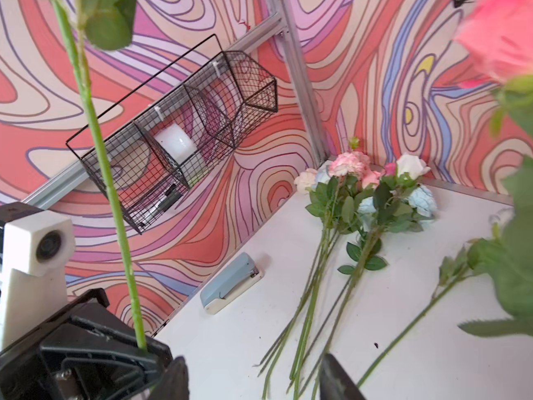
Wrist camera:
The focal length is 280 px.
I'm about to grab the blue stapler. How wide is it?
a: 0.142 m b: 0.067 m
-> b
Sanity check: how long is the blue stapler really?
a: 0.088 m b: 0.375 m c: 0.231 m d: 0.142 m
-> d
